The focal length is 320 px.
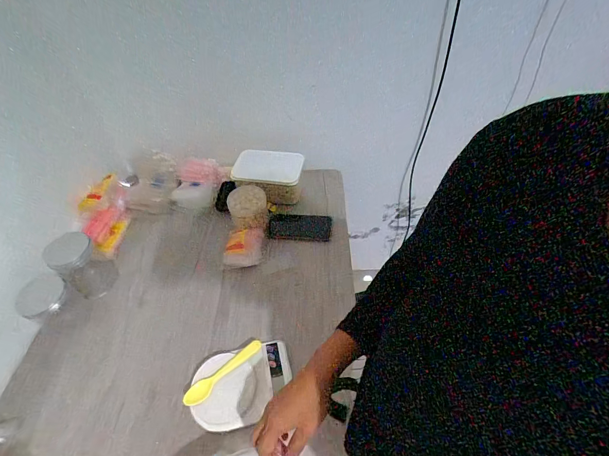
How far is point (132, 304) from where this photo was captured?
2.345 feet

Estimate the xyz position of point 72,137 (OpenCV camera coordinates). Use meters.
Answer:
(-0.544, -0.212, 0.738)

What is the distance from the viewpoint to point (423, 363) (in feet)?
1.31

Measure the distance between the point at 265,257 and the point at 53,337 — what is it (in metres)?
0.45

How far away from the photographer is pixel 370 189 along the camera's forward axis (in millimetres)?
1089

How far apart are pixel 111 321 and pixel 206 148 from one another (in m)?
0.47

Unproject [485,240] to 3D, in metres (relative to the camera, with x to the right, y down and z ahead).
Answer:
(0.197, 0.013, 0.350)

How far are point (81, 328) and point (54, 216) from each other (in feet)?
0.88

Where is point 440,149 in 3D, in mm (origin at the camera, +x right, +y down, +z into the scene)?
(432, -251, 1016)

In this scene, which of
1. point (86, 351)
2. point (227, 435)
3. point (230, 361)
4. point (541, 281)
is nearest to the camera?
point (541, 281)

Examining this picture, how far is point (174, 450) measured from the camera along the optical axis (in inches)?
20.66

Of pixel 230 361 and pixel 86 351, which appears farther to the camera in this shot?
pixel 86 351

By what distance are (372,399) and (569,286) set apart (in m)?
0.26

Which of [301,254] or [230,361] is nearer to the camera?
[230,361]

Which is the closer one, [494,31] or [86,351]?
[86,351]

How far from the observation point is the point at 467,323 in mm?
382

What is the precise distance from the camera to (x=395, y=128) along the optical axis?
882 millimetres

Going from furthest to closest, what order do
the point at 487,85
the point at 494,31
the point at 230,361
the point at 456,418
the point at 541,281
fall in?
the point at 487,85 > the point at 494,31 > the point at 230,361 > the point at 456,418 > the point at 541,281

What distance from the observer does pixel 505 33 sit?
0.82m

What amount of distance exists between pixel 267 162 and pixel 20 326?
649 millimetres

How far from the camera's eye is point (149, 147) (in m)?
0.79

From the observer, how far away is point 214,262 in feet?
2.35

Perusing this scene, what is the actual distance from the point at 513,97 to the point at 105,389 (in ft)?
4.27
